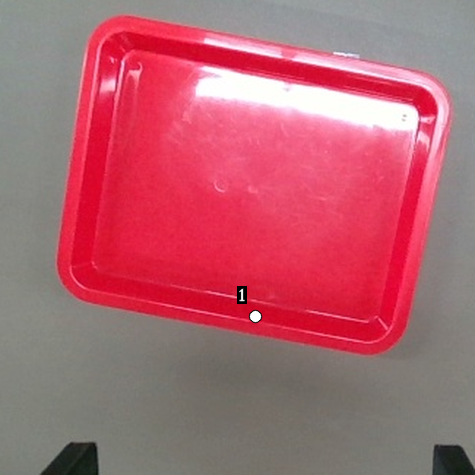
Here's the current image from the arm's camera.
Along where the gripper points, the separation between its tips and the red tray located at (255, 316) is 36.7 centimetres.
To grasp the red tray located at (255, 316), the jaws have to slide left.
